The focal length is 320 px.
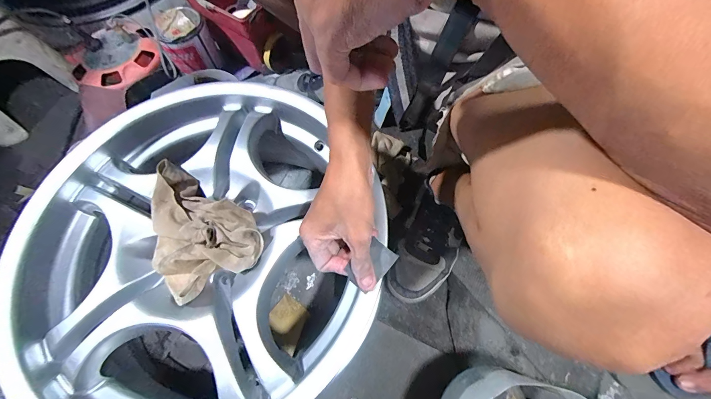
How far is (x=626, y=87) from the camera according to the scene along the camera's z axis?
11.2 cm

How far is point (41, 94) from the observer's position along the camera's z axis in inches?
29.37

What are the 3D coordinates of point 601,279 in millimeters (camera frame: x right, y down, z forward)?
(106, 35, 135)

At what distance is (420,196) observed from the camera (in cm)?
53.8

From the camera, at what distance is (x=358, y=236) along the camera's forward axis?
0.998 ft

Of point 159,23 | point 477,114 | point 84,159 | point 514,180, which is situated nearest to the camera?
point 514,180

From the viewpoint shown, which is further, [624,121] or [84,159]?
[84,159]

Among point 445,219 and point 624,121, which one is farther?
point 445,219

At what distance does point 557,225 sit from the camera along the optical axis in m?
0.151

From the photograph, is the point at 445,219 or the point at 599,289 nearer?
the point at 599,289

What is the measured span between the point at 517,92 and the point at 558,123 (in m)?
0.049

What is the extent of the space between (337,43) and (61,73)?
2.854 feet

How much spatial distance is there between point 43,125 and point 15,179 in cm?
12.9

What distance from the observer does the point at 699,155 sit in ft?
0.380

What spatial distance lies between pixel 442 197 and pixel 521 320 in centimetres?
32.7

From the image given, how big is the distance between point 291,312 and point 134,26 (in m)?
0.704

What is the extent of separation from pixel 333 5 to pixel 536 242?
0.483 feet

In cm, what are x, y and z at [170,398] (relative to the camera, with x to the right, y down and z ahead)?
(-21.8, 23.5, 37.2)

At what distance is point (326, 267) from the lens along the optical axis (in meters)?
0.340

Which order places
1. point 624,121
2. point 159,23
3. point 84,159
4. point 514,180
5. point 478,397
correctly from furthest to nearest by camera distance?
1. point 159,23
2. point 84,159
3. point 478,397
4. point 514,180
5. point 624,121

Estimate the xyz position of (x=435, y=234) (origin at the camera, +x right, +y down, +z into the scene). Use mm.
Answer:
(132, 58, 519)

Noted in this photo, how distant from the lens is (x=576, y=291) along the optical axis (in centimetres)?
14.0

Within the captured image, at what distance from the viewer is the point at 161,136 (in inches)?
19.21
